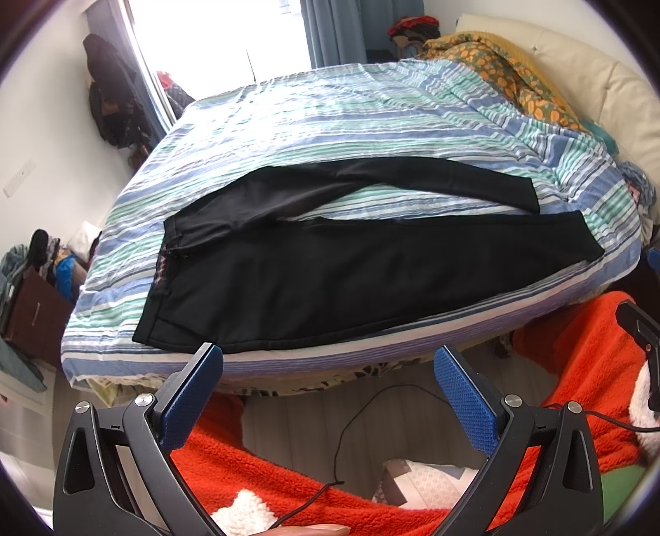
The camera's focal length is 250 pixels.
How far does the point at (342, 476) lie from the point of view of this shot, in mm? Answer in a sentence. Looking through the camera, the point at (342, 476) is about 535 millimeters away.
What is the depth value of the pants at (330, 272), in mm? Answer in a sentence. The pants at (330, 272) lies at roughly 361 millimeters from the camera.
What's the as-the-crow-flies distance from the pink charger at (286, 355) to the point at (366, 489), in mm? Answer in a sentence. I can't spot any pink charger.
